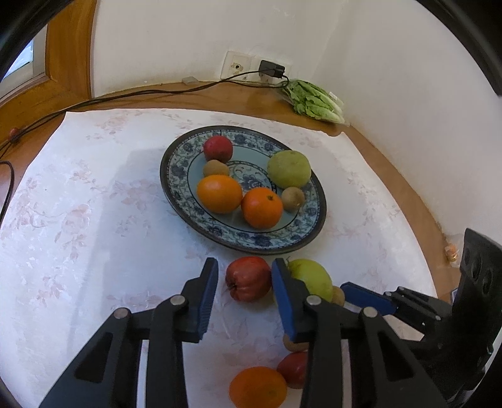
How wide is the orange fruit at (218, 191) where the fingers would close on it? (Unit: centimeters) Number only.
3.6
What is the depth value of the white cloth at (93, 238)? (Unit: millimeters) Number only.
120
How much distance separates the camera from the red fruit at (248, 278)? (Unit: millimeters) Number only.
118
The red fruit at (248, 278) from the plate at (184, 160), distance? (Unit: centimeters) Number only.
13.5
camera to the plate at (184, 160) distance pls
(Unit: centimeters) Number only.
18.7
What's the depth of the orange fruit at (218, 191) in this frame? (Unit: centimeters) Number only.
14.7
